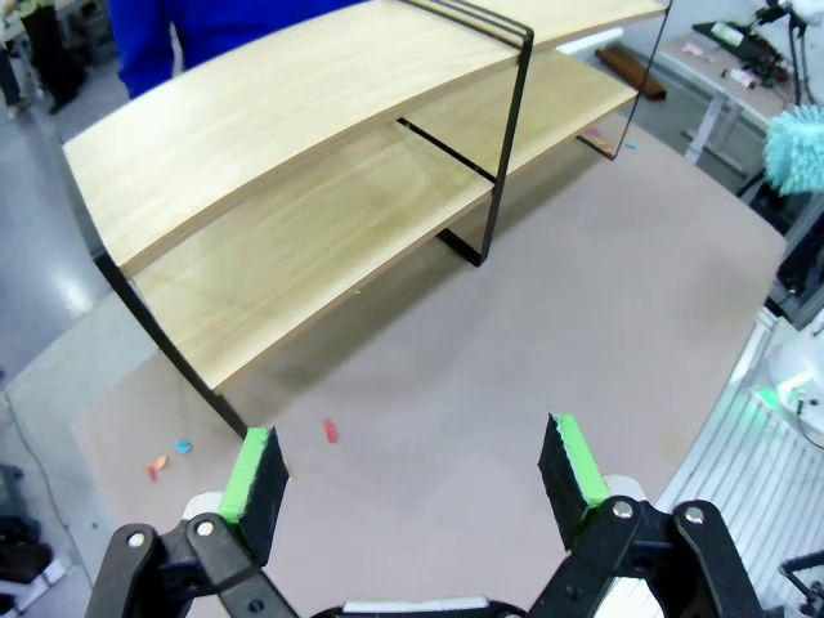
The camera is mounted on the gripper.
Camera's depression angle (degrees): 58
